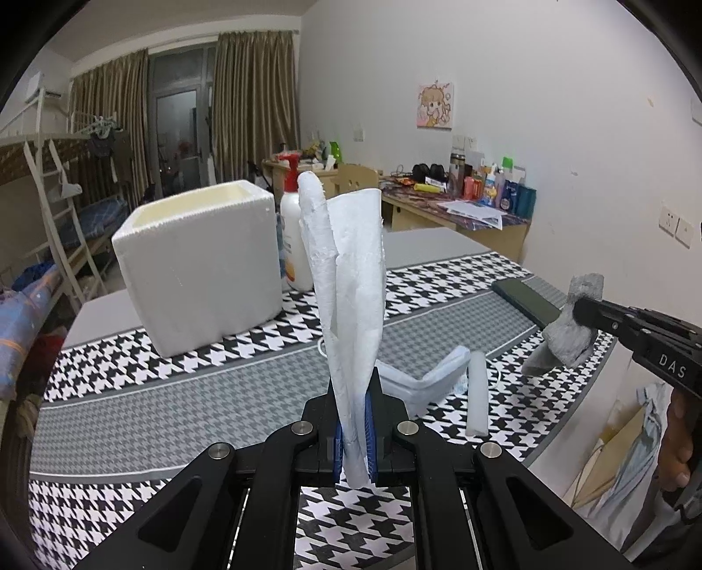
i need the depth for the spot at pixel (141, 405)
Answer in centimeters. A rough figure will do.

approx. 21 centimeters

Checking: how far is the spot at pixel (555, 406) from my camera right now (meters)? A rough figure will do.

approx. 0.23 meters

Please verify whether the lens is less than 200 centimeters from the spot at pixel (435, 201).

yes

